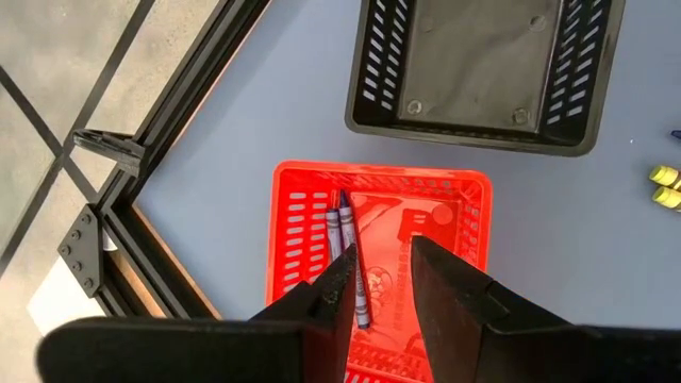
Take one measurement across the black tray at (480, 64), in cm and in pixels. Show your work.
Physical span ≈ 11.4 cm
Opposite edges: (355, 52), (609, 80)
Span in the image = √((609 - 355)² + (80 - 52)²) = 256 px
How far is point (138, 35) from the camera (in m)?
1.390
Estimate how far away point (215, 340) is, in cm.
3.5
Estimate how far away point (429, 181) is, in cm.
17.8
